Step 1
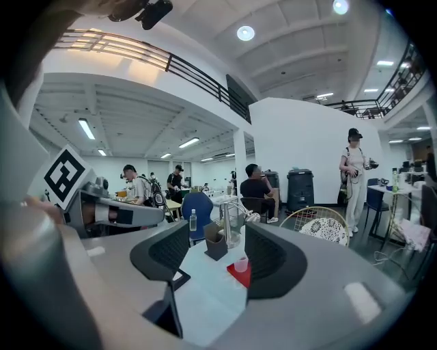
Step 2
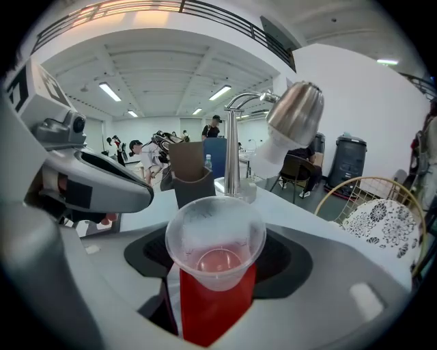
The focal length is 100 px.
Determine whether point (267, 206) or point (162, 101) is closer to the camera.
point (267, 206)

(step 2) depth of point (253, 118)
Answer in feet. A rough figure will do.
17 feet

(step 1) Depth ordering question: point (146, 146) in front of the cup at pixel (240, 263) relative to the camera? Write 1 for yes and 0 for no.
0

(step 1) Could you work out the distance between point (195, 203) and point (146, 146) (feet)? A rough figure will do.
14 feet

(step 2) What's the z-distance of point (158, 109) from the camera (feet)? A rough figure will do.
14 feet

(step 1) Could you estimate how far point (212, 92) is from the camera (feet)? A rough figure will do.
7 feet

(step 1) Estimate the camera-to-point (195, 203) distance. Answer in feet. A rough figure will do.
4 feet

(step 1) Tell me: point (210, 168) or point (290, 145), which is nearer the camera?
point (290, 145)

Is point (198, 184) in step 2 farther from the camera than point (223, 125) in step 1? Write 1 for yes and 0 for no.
0

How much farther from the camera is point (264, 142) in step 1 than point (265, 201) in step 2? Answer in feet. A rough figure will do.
9 feet

